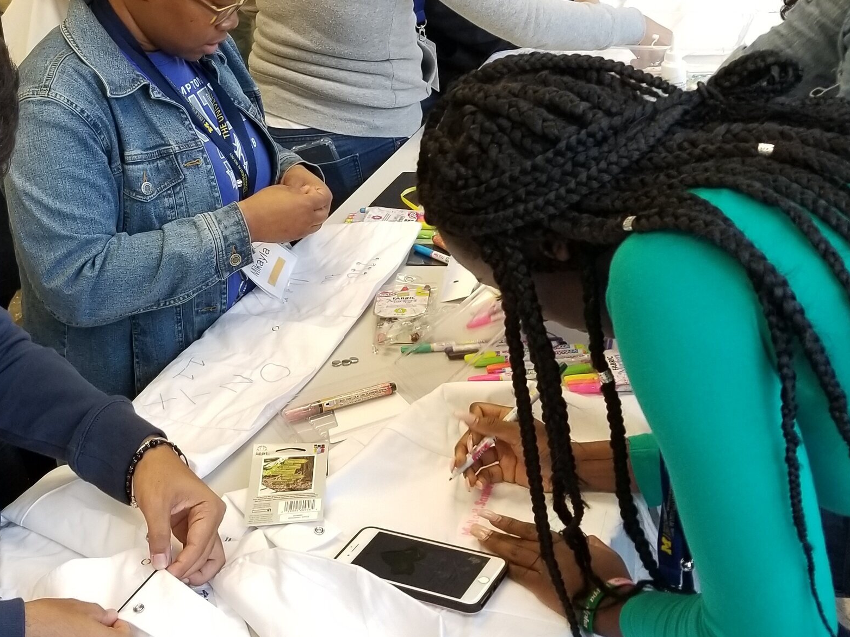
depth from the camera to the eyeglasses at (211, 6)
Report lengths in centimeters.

Looks like 197.9 cm.

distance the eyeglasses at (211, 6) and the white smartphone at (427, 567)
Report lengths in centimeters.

About 74.5 cm apart.

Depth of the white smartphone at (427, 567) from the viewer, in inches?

It's roughly 61.1 in from the lens.

